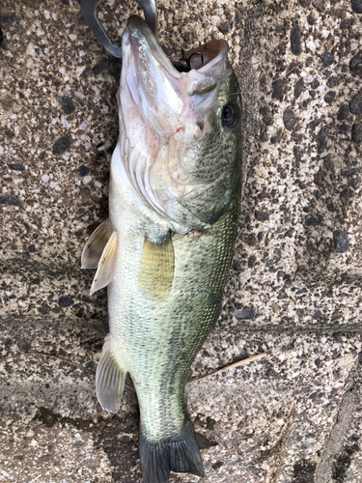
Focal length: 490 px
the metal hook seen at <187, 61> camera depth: 38.2 cm
